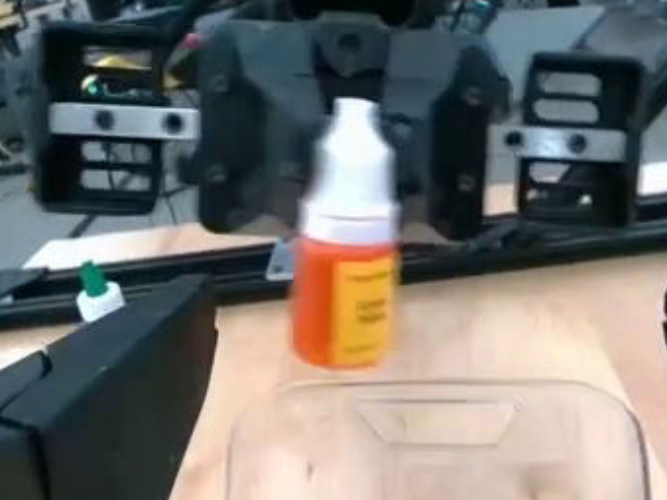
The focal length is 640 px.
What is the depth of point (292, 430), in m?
0.400
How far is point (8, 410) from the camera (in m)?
0.061
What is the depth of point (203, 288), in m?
0.098
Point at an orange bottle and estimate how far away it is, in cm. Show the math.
Pixel: (347, 235)
Opposite edges: (339, 366), (358, 99)
Size in pixels = sqrt((358 - 339)^2 + (366 - 99)^2) = 268 px
Actual size ≈ 4.6 cm
Distance = focal length * actual size / size in pixels = 640 * 4.6 / 268 = 11.0 cm
